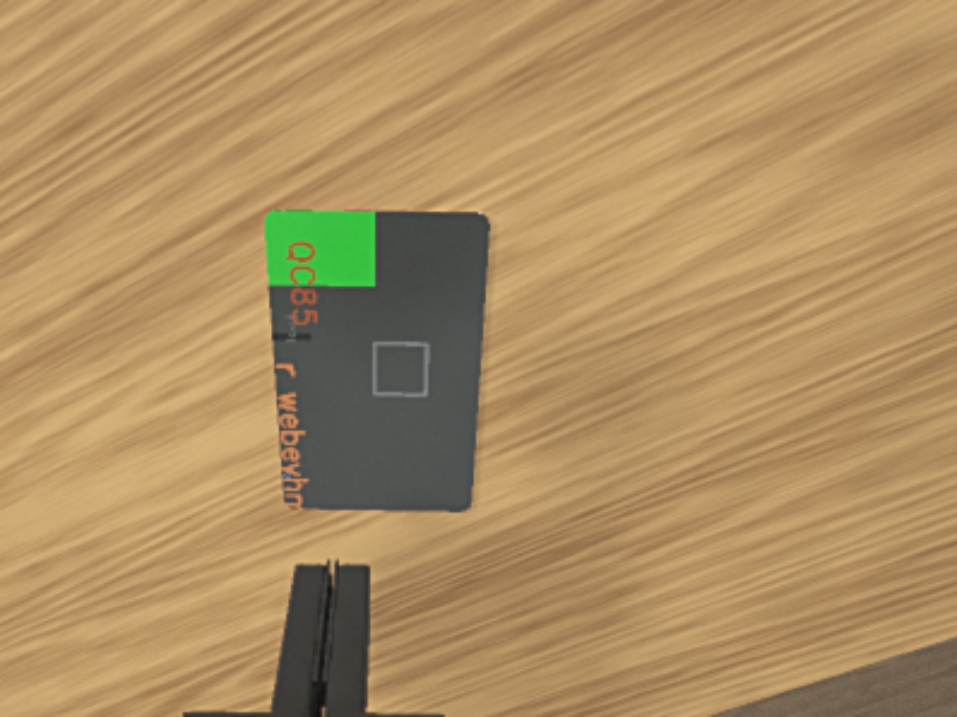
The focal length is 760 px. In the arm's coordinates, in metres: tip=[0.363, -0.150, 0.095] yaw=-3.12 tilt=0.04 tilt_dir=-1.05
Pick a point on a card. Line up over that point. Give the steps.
Card: pixel (376, 354)
Spot straight below the gripper: (359, 397)
Offset right in the image ≈ 0.004 m
Offset up in the image ≈ 0.013 m
Image right, in the arm's axes = (cos(yaw), sin(yaw)) = (cos(-3.12), sin(-3.12)) = (-1.000, -0.022)
Image up, in the arm's axes = (-sin(yaw), cos(yaw)) = (0.022, -1.000)
Move = offset right × image right + offset up × image up = 0.004 × (-1.000, -0.022) + 0.013 × (0.022, -1.000) = (-0.004, -0.013) m
Target = tip + move = (0.363, -0.150) + (-0.004, -0.013) = (0.359, -0.163) m
Length of the move = √((-0.004)² + (-0.013)²) = 0.014 m
Lined up before the move (within 0.02 m)? 0.014 < 0.02, so yes
